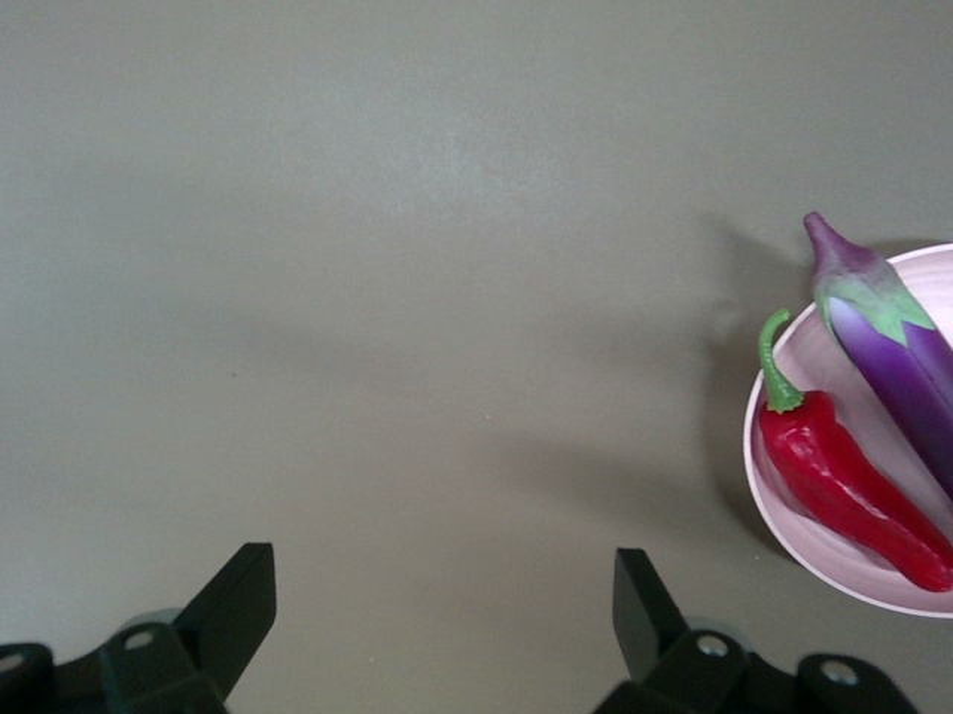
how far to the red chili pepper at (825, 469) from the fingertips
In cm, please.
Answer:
~22.6 centimeters.
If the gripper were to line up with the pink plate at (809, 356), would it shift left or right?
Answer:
Right.
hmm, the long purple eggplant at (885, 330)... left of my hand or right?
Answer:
Right.
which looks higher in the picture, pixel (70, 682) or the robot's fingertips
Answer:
The robot's fingertips.
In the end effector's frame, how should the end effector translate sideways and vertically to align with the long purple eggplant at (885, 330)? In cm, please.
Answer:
19.1 centimeters right / 6.8 centimeters up.
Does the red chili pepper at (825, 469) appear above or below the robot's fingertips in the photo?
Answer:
Above.
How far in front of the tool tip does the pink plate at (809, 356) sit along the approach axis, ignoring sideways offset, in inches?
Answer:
~6.2 inches.
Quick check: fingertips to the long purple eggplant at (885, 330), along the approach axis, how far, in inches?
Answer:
~3.9 inches.
